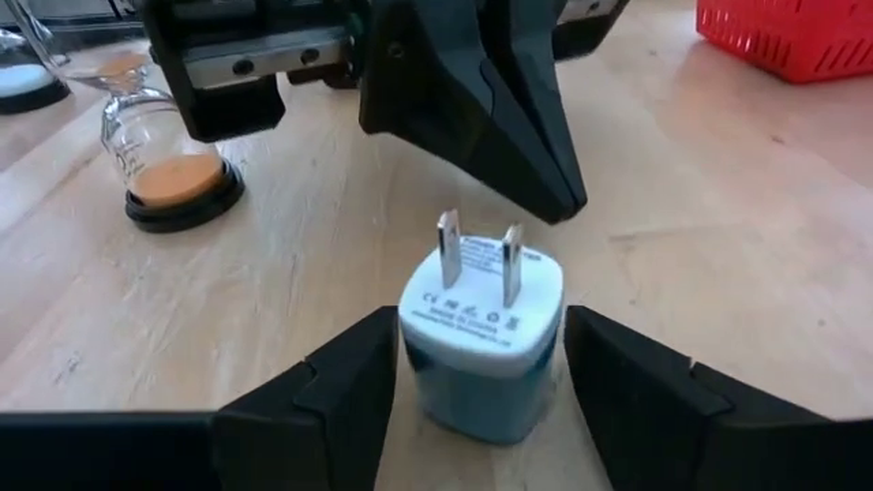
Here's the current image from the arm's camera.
1. With the camera turned upside down around its lens axis, which side of the hourglass @ (164,162) would the blue-and-white plug adapter @ (479,334) be on, left or right?
left
2. Taking x as the pixel column, increasing rightward, which object would argmin over x return: the blue-and-white plug adapter @ (479,334) or the hourglass @ (164,162)?
the hourglass
3. A robot reported the blue-and-white plug adapter @ (479,334) as the more distant object compared with the hourglass @ (164,162). Was that report accurate?
no
4. If you set aside whichever of the blue-and-white plug adapter @ (479,334) and the hourglass @ (164,162) is farther from the camera, is the blue-and-white plug adapter @ (479,334) what remains?
yes
